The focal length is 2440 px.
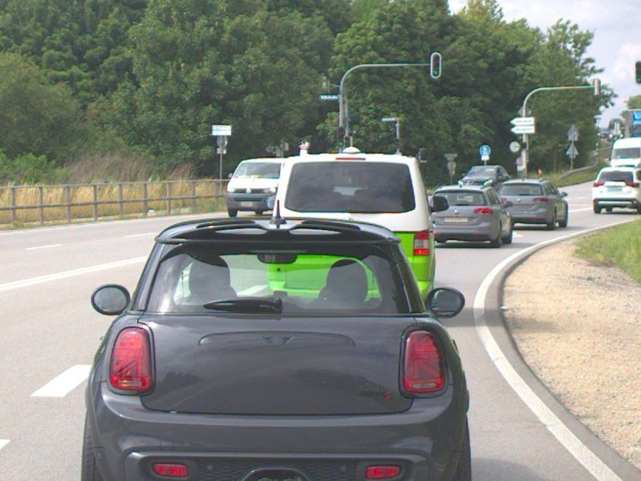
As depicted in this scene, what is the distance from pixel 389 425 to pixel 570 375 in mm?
11488

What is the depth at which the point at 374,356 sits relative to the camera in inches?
395

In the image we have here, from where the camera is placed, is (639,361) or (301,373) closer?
(301,373)

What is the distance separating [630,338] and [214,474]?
57.4 ft

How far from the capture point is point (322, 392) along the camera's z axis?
33.2ft

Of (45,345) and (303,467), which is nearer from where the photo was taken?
(303,467)

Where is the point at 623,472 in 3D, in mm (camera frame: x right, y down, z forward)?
(1680, 1280, 13660)

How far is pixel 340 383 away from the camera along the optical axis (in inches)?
400

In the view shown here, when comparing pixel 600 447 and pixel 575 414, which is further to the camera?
pixel 575 414

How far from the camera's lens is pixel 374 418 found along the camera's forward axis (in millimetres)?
10128

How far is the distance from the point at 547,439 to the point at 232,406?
224 inches

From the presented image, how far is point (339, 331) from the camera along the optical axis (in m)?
10.2

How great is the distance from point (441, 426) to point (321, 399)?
1.69 feet

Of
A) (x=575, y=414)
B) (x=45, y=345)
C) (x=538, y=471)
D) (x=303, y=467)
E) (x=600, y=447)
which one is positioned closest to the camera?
(x=303, y=467)

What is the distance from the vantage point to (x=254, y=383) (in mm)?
10134

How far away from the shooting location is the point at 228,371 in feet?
32.1

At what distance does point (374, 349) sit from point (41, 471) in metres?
3.68

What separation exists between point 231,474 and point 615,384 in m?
11.0

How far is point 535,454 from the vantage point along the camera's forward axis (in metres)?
14.5

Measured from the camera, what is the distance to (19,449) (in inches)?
569

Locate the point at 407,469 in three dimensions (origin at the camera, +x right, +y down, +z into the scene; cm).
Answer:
(36, 94, 1013)

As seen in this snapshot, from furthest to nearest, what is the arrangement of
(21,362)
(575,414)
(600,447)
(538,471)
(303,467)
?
(21,362), (575,414), (600,447), (538,471), (303,467)

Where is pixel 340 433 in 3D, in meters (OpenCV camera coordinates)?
(0.08, 0.80, 10.19)
